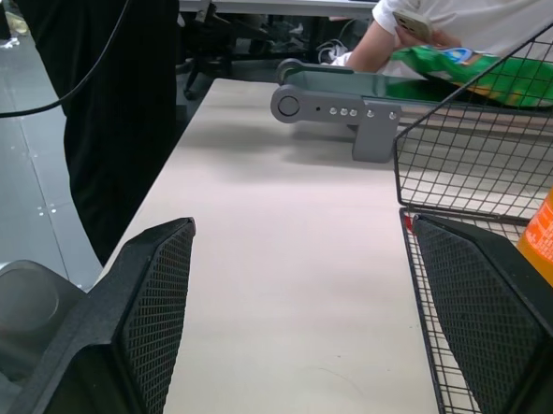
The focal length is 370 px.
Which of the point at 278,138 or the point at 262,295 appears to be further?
the point at 278,138

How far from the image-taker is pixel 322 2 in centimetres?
100.0

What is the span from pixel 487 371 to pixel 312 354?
0.537 ft

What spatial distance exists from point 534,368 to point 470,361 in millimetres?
17

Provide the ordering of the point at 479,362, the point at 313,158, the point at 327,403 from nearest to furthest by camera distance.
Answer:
the point at 479,362
the point at 327,403
the point at 313,158

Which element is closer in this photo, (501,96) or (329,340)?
(329,340)

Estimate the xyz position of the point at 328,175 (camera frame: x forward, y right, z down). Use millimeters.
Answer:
(389, 55, -34)

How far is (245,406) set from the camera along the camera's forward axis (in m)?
0.20

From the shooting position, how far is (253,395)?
0.655 ft

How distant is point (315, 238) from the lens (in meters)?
0.31

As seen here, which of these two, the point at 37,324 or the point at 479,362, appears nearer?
the point at 479,362

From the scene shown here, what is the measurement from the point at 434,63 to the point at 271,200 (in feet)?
0.83

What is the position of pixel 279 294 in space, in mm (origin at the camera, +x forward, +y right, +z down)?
(257, 2, 61)

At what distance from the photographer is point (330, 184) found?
374 millimetres

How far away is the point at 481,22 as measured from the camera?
761 millimetres

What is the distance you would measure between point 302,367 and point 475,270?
0.543 feet

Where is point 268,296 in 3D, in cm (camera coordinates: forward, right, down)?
(25.5, -0.6, 6.2)

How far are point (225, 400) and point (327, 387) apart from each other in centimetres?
5.7

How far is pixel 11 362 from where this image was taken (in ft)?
0.98

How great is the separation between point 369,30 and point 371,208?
24.74 inches

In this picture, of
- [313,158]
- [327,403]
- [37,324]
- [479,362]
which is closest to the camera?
[479,362]

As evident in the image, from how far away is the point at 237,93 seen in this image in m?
0.60

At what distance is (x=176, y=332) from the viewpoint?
81 mm
